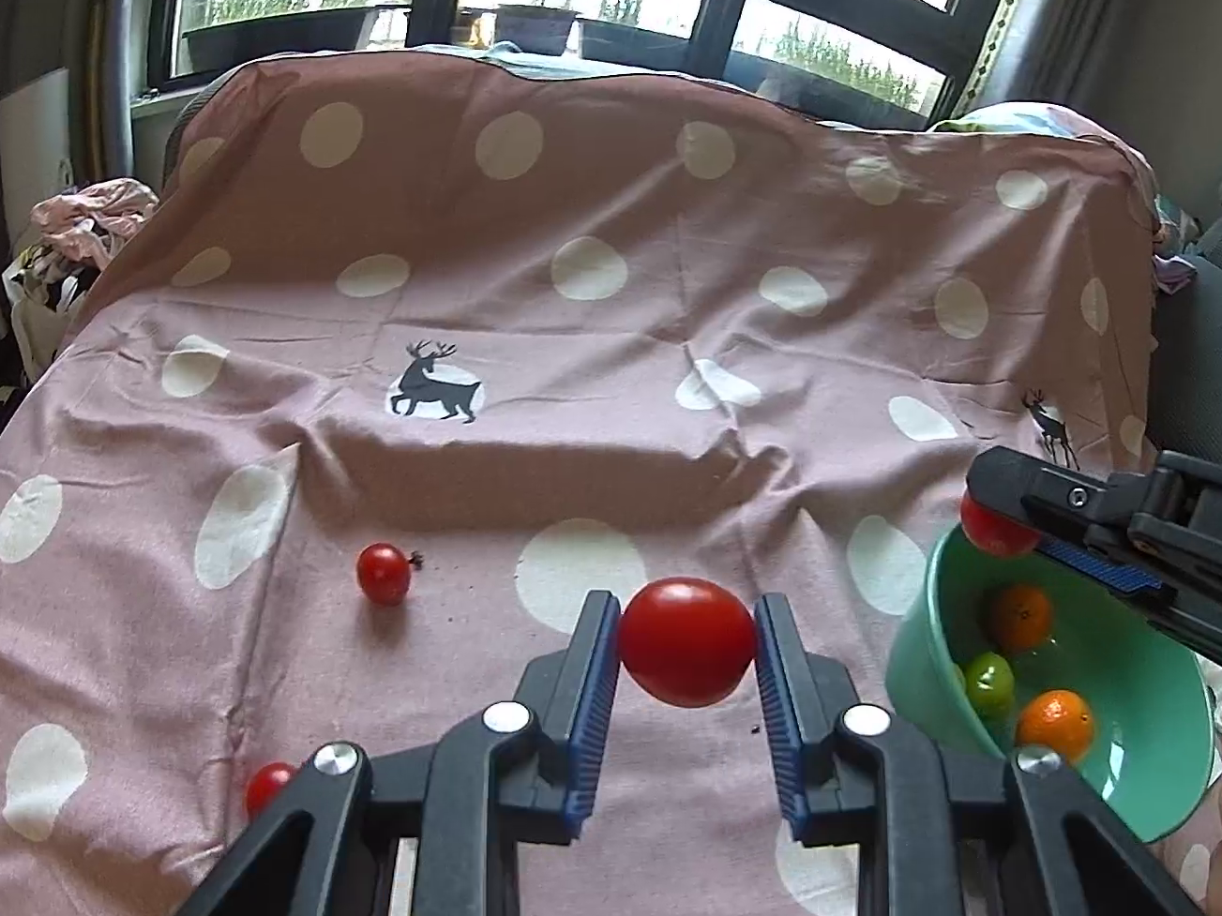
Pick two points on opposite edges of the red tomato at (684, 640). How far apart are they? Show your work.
True span ≈ 2.7 cm
Edge pixels: (651, 696), (718, 586)
Span in pixels = sqrt((718 - 651)^2 + (696 - 586)^2) = 129 px
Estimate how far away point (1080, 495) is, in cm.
11.0
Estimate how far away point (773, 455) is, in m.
0.34
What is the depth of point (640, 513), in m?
0.32
